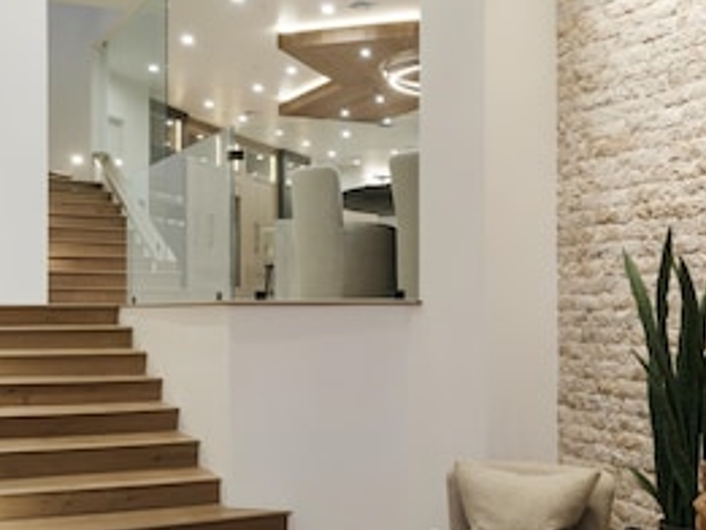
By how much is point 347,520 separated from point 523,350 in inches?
49.3

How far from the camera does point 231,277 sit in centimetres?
544

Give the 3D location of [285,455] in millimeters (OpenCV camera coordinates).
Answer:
(-333, 941, 4920)

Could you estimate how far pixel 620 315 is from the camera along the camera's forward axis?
13.3 feet

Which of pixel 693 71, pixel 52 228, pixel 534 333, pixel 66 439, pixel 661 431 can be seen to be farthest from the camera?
pixel 52 228

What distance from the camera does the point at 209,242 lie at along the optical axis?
561 centimetres

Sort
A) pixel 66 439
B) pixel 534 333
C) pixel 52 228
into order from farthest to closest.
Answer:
1. pixel 52 228
2. pixel 66 439
3. pixel 534 333

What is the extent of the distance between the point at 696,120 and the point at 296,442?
243cm

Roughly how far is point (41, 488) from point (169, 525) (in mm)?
650

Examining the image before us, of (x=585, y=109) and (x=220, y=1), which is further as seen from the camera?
(x=220, y=1)

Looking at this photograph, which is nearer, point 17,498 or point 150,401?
point 17,498

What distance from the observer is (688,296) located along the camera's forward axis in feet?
9.49

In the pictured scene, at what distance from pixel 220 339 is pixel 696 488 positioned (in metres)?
2.79

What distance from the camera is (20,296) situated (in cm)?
778

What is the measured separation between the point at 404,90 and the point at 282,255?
5.00m

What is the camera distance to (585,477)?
3.39 meters

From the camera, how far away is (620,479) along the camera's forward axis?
405 cm

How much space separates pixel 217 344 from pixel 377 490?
1106 mm

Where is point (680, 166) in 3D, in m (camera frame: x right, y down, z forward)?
(1.23, -0.37, 3.73)

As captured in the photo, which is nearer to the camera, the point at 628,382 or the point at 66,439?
the point at 628,382

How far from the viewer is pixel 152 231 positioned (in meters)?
6.28

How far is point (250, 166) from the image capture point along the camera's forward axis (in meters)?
6.02

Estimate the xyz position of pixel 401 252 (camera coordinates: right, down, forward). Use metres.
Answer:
(0.27, -0.07, 5.58)
